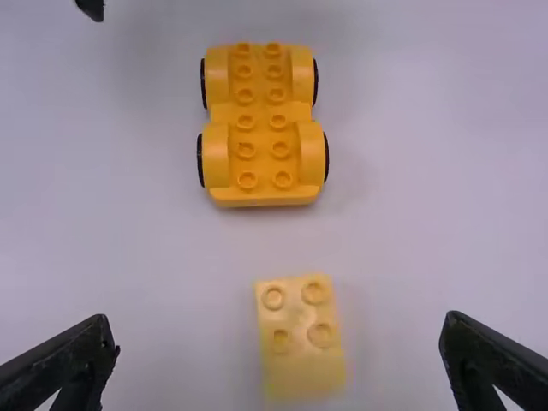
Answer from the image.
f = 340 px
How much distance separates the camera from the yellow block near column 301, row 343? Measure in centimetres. 12.9
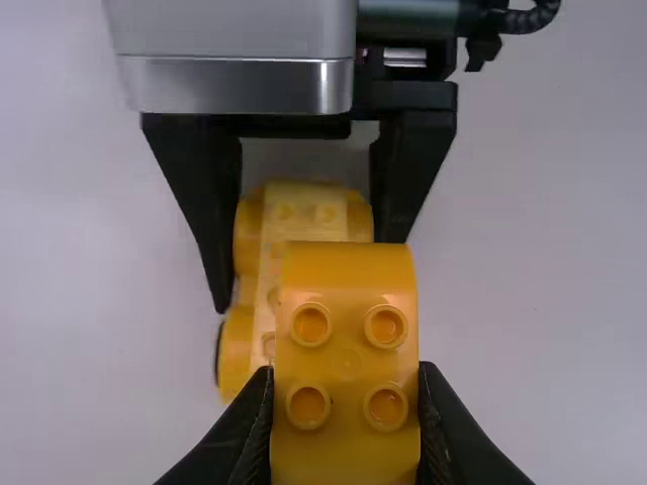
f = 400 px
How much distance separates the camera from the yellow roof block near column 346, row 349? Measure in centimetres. 8.4
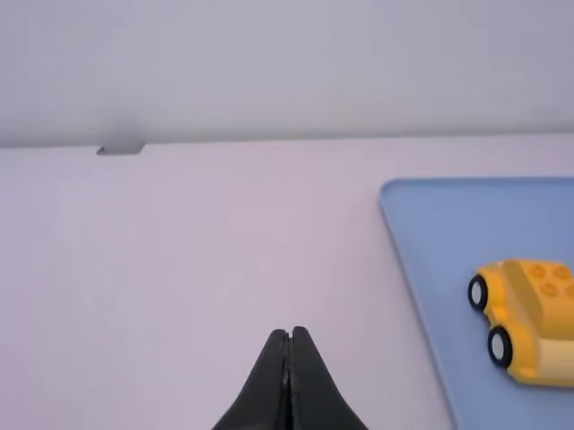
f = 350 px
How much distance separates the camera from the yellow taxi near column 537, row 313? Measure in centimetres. 22.8
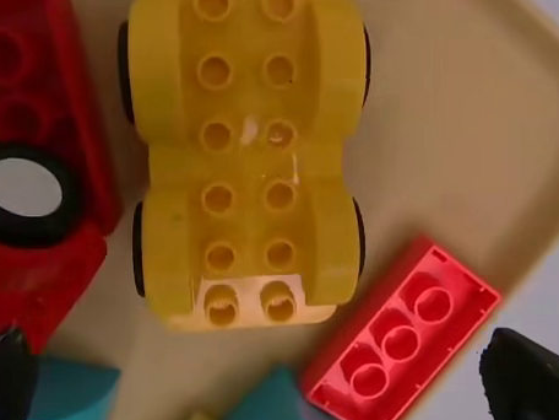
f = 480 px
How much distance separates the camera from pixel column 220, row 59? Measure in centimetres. 11.7
